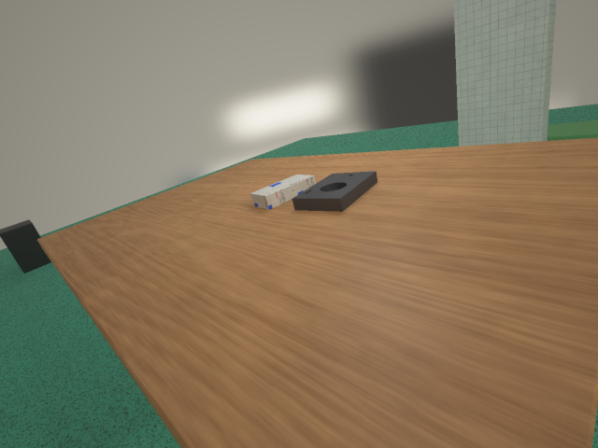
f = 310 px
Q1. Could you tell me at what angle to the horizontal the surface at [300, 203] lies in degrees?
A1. approx. 89°

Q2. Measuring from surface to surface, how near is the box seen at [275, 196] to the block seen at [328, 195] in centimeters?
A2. approx. 2.7 centimetres

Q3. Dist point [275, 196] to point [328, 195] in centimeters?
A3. approx. 12.4 centimetres

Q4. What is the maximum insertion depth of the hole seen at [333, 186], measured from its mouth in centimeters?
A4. approx. 1.2 centimetres

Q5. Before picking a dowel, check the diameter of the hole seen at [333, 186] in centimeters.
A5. approx. 5.0 centimetres

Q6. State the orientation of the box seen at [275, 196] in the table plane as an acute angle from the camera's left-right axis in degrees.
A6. approx. 38°

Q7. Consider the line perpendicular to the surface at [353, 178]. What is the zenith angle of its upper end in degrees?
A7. approx. 0°

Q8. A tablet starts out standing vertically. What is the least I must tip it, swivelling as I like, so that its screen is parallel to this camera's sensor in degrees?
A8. approx. 21°

